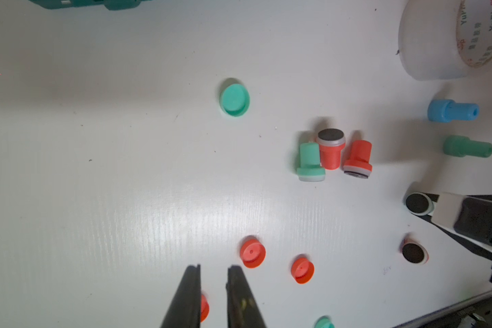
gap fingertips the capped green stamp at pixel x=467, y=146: 37.5 cm
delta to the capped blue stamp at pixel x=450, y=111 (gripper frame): 27.6 cm to the right, 0.5 cm up, 19.4 cm forward
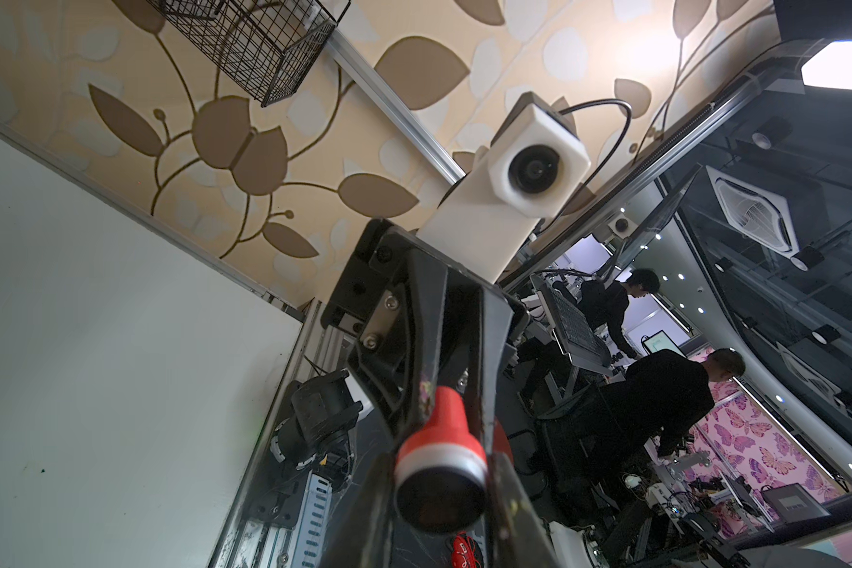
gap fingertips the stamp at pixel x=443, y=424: 1.5 cm
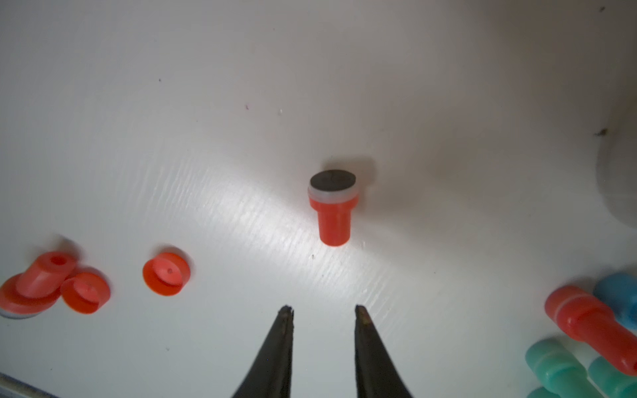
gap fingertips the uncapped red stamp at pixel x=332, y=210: 4.6 cm
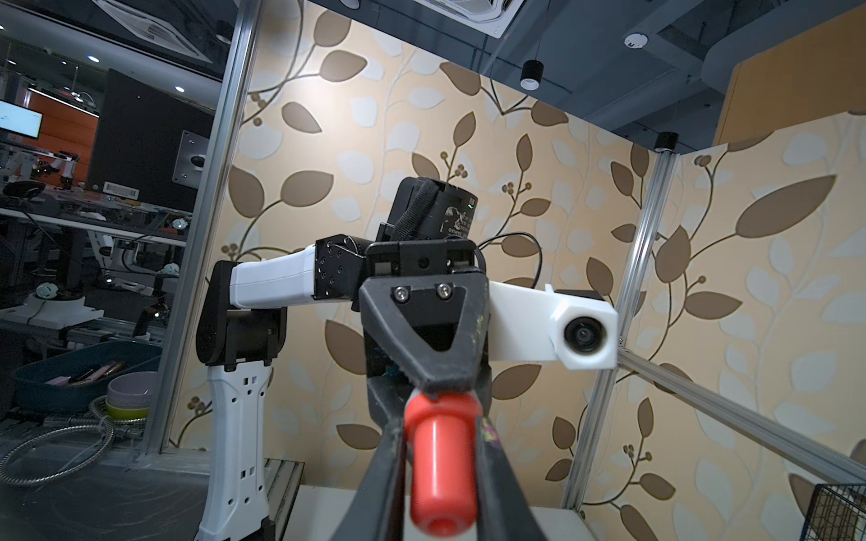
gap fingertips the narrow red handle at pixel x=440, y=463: 1.3 cm
